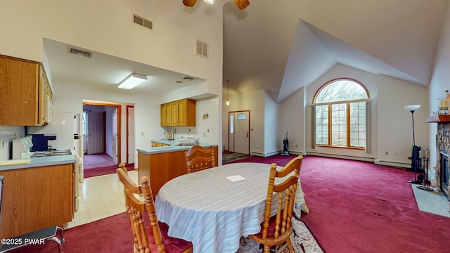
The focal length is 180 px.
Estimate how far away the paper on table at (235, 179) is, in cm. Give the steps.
Opposite edges: (225, 178), (245, 179)
Physical size ≈ 21.0 cm
Size in the image = √((245 − 225)² + (179 − 178)²) = 20 px
Depth = focal length × physical size ÷ size in the image = 180 × 21.0 ÷ 20 = 189.0 cm
